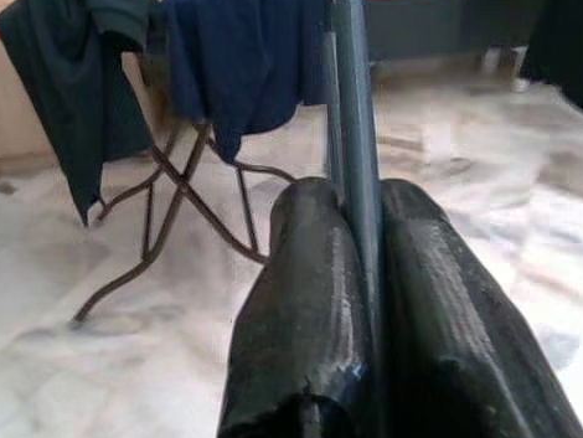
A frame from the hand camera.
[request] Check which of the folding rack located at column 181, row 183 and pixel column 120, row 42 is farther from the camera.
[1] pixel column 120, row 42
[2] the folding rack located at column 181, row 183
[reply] [2] the folding rack located at column 181, row 183
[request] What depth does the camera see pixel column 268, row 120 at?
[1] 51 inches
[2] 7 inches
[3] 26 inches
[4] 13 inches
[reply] [3] 26 inches
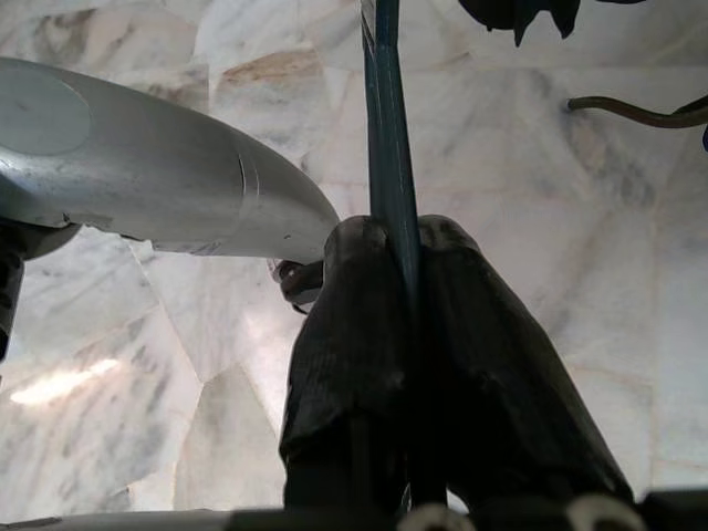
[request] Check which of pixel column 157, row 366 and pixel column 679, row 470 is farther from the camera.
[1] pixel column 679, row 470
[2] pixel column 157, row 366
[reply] [2] pixel column 157, row 366
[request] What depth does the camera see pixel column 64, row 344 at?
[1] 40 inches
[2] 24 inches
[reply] [1] 40 inches
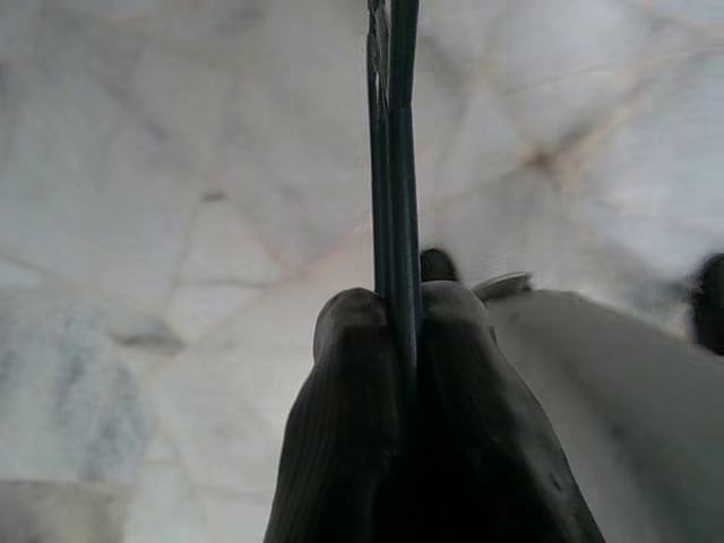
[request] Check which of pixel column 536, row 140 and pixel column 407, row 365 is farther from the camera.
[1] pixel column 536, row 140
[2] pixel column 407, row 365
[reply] [1] pixel column 536, row 140
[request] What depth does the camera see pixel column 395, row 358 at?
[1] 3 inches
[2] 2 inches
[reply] [1] 3 inches
